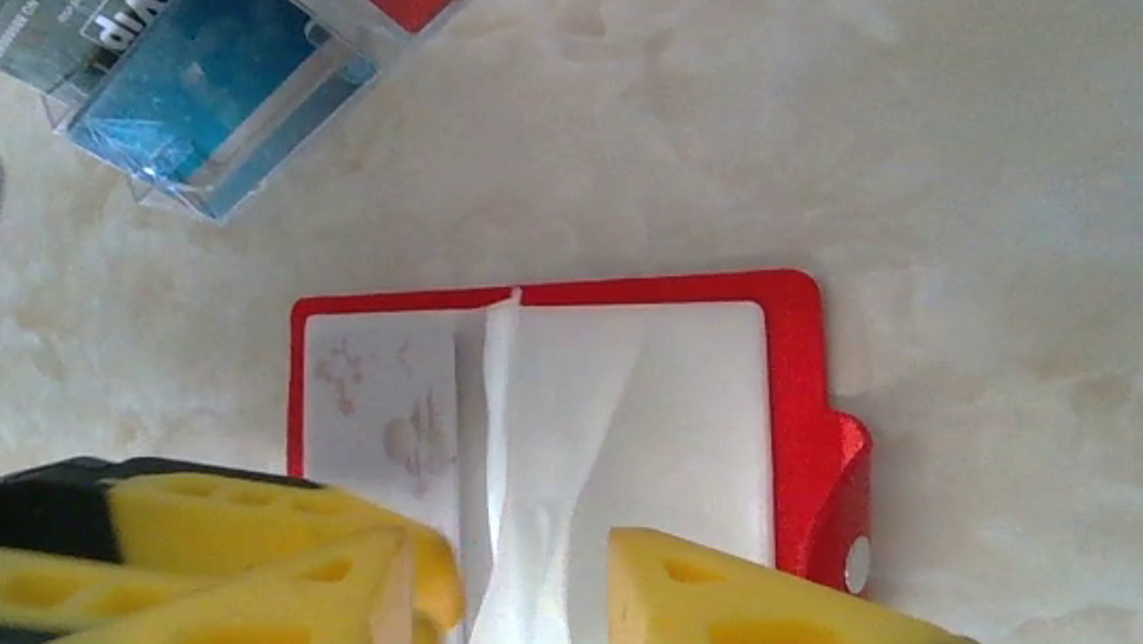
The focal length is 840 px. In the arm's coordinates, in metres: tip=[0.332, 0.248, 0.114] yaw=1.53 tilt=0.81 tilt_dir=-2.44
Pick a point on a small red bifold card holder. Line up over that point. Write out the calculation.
Small red bifold card holder: pixel (676, 415)
Going straight down, the gripper lands at: (787, 465)
Gap right in the picture ~ -0.024 m
Gap up in the picture ~ 0.010 m
Picture right, in the arm's axes = (cos(yaw), sin(yaw)) = (cos(1.53), sin(1.53)) = (0.041, 0.999)
Picture up, in the arm's axes = (-sin(yaw), cos(yaw)) = (-0.999, 0.041)
Move = gap right * picture right + gap up * picture up = -0.024 * (0.041, 0.999) + 0.010 * (-0.999, 0.041) = (-0.011, -0.024) m
Goal = tip + move = (0.332, 0.248) + (-0.011, -0.024) = (0.321, 0.224) m
Distance to move = sqrt((-0.011)**2 + (-0.024)**2) = 0.026 m
Lined up already (within 0.02 m)? 0.026 >= 0.02, so no
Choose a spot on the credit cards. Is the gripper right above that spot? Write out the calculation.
Credit cards: pixel (219, 64)
Going straight down, the gripper lands at: (787, 465)
Gap right in the picture ~ -0.149 m
Gap up in the picture ~ 0.108 m
Picture right, in the arm's axes = (cos(yaw), sin(yaw)) = (cos(1.53), sin(1.53)) = (0.041, 0.999)
Picture up, in the arm's axes = (-sin(yaw), cos(yaw)) = (-0.999, 0.041)
Move = gap right * picture right + gap up * picture up = -0.149 * (0.041, 0.999) + 0.108 * (-0.999, 0.041) = (-0.114, -0.144) m
Goal = tip + move = (0.332, 0.248) + (-0.114, -0.144) = (0.218, 0.104) m
Distance to move = sqrt((-0.114)**2 + (-0.144)**2) = 0.184 m
Lined up (within 0.02 m)? 0.184 >= 0.02, so no
